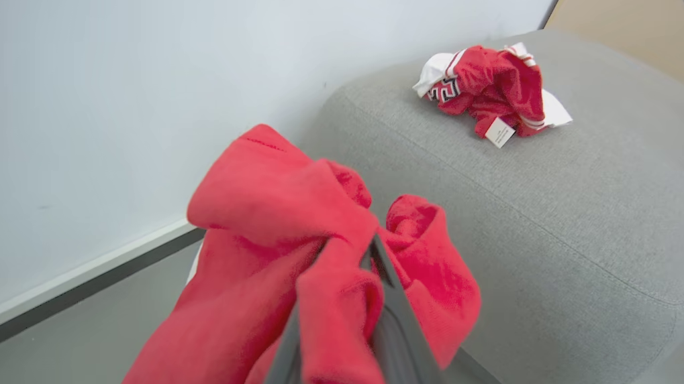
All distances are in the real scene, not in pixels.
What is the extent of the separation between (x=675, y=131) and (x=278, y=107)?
2.245 ft

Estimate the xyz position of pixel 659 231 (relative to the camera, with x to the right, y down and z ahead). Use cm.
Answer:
(36.0, 4.4, 35.1)

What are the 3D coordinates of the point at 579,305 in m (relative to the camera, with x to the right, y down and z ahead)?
(0.256, 0.122, 0.335)

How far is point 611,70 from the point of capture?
686mm

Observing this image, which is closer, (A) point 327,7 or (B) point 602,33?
(A) point 327,7

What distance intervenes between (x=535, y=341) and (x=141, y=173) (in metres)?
0.581

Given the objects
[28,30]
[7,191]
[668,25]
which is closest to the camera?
[28,30]

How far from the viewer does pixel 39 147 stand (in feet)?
1.207

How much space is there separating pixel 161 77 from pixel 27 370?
17.92 inches

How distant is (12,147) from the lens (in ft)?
1.138

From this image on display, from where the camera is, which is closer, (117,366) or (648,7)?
(117,366)

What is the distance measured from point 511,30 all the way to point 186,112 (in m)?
1.206

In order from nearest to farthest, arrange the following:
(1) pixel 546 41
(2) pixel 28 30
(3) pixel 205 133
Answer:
(2) pixel 28 30, (3) pixel 205 133, (1) pixel 546 41

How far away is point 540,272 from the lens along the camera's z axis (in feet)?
1.159

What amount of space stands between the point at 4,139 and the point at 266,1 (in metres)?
0.361

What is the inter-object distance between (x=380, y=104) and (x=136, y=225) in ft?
1.427

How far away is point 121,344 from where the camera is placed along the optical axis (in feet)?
1.561

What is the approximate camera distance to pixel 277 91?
0.589m

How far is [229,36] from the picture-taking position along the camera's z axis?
1.527 ft

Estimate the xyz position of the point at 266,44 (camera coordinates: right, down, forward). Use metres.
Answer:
(-0.117, -0.229, 0.518)

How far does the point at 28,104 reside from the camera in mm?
339

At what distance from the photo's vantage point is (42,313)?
1.543 feet

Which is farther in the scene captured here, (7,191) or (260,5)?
(260,5)
